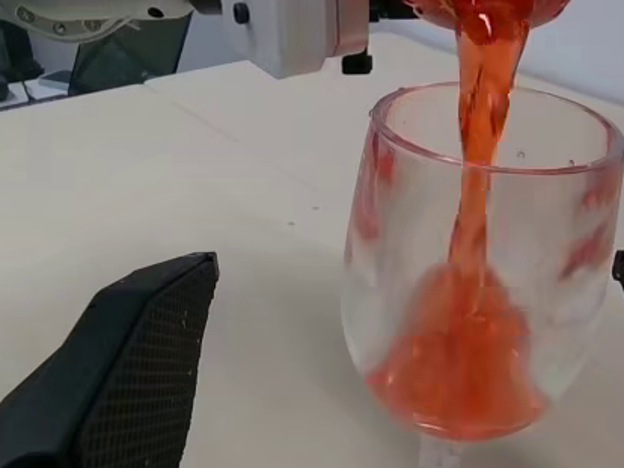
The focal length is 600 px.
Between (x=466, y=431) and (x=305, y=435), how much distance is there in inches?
4.65

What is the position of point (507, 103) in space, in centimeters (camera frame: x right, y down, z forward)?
(5.4, -3.6, 15.9)

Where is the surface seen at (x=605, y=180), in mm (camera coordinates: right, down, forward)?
(75, -14, 146)

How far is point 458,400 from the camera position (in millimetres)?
165

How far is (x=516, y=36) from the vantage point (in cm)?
14.8

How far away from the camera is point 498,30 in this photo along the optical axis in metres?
0.147

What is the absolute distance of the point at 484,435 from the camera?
16.9 cm

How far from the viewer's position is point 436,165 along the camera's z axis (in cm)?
14.4

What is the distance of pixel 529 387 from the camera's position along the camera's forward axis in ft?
0.541

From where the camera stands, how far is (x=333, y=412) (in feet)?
0.921

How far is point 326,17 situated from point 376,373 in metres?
0.107

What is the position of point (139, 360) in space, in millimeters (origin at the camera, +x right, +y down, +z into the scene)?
(-20, 15, 71)

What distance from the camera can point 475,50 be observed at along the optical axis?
0.493 ft

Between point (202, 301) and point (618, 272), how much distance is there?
0.071 metres

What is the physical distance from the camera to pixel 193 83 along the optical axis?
0.687 metres
